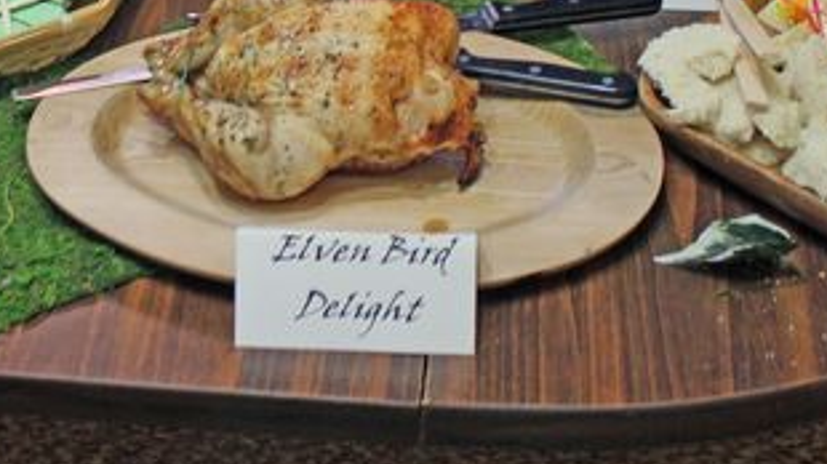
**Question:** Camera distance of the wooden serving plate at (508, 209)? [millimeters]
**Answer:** 1664 millimeters

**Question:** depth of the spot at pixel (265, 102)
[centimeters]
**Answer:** 167.1 centimeters

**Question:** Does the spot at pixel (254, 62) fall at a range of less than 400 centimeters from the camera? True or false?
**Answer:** True

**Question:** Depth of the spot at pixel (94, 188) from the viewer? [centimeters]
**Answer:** 167.9 centimeters

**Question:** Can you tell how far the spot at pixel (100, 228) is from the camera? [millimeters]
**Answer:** 1649 millimeters

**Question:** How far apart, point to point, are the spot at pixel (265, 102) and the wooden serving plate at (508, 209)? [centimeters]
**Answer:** 16.1 centimeters

